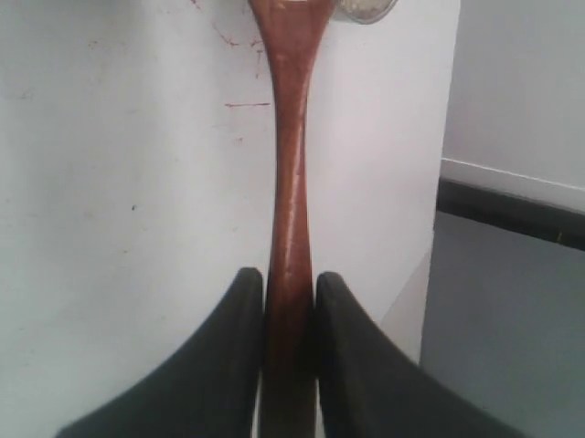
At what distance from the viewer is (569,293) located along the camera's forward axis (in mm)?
1002

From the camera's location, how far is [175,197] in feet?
0.88

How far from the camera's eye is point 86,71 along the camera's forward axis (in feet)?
0.68

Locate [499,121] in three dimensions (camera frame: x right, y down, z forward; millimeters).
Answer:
(464, -171, 1012)

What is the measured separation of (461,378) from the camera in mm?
1071

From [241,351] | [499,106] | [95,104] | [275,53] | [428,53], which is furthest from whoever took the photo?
[499,106]

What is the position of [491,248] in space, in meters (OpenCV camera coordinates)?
(0.488, 0.123, 1.107)

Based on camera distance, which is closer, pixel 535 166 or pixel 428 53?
pixel 428 53

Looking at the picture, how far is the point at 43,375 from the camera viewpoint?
0.22 meters

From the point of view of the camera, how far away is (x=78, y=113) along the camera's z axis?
20.9 centimetres

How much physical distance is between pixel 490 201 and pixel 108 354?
105.3cm

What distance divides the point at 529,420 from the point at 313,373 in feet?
3.63

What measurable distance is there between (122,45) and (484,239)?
3.532ft

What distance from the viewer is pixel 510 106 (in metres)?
0.98

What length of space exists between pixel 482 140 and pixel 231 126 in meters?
0.91

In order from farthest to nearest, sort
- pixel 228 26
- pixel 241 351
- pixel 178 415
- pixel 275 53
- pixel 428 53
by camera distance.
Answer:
1. pixel 428 53
2. pixel 228 26
3. pixel 275 53
4. pixel 241 351
5. pixel 178 415

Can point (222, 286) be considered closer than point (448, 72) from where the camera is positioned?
Yes

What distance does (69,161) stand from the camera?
0.692ft

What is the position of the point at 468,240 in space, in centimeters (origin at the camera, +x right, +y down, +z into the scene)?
(44.4, 10.6, 113.5)

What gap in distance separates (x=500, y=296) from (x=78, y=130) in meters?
1.06

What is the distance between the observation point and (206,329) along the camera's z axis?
0.289 feet

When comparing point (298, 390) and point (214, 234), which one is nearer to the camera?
point (298, 390)

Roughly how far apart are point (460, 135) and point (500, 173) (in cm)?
13.0
